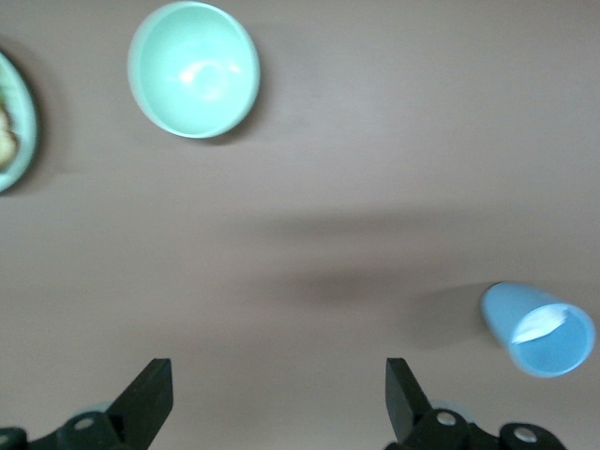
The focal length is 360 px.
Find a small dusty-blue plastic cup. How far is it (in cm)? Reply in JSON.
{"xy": [547, 335], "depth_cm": 42.1}
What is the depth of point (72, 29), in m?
0.436
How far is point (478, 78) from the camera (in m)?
0.418
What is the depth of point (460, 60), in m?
0.416
